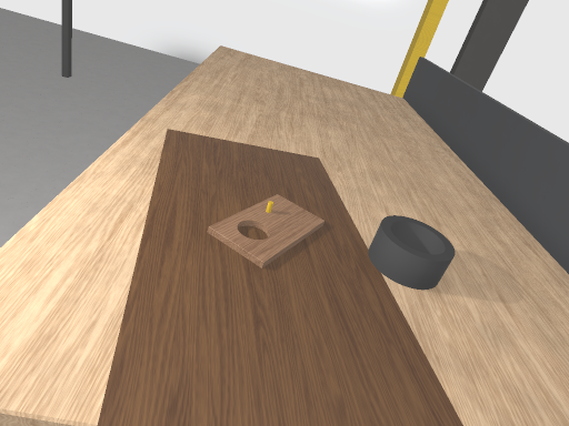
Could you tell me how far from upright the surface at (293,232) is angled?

89°.

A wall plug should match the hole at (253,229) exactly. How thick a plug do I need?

4 cm.

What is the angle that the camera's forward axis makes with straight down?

61°.

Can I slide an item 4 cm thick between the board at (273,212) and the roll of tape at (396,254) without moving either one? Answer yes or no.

Yes.

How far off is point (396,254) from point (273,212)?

18 cm.

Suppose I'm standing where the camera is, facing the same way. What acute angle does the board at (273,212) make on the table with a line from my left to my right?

56°.

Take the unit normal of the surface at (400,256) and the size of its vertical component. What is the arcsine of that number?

0°.

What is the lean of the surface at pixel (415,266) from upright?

0°.

